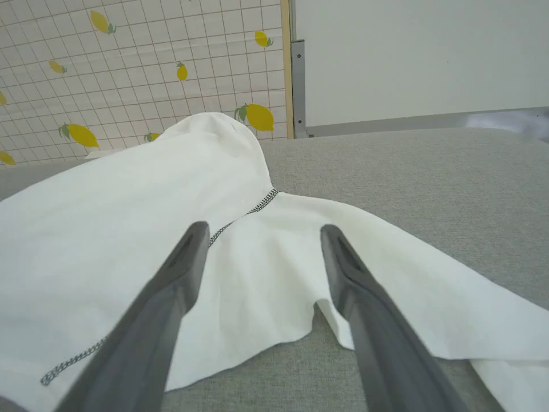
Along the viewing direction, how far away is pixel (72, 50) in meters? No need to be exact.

0.72m

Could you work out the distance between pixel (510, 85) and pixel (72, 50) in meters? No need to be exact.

1.39m

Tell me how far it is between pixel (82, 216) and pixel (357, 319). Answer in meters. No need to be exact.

0.26m

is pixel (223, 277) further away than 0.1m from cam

yes

